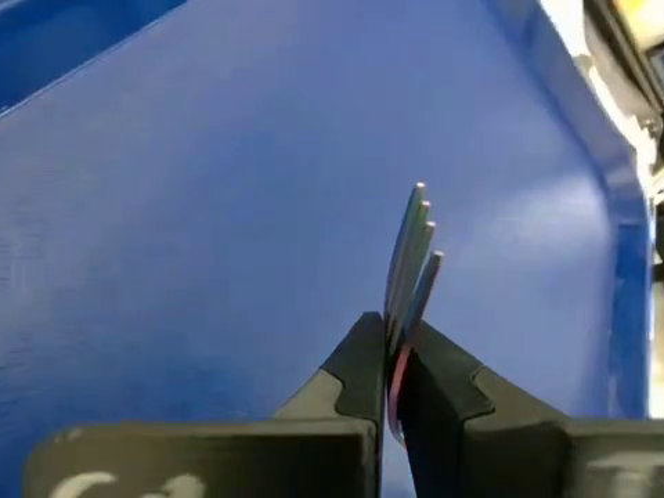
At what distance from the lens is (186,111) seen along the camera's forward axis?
15.3cm

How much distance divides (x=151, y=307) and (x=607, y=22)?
56.5 centimetres

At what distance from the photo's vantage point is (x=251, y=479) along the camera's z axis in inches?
1.44

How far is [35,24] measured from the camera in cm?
11.8

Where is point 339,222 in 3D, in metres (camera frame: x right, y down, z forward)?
(0.003, -0.011, 0.183)

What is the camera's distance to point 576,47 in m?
0.421

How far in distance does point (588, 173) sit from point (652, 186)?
0.165m

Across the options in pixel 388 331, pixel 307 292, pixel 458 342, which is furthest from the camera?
pixel 458 342

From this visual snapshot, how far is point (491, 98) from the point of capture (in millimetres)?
296

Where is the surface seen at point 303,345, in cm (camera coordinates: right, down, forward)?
(-1.0, 3.4, 15.7)

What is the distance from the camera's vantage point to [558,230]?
0.307 m

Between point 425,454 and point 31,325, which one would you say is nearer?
point 425,454

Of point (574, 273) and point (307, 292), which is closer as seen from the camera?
point (307, 292)

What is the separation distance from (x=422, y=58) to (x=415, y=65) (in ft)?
0.033

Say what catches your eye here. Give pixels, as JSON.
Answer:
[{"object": "tines", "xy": [421, 228]}]

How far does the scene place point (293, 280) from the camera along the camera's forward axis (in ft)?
0.530

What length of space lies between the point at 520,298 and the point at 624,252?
171 millimetres

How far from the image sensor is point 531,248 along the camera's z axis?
27.6 cm
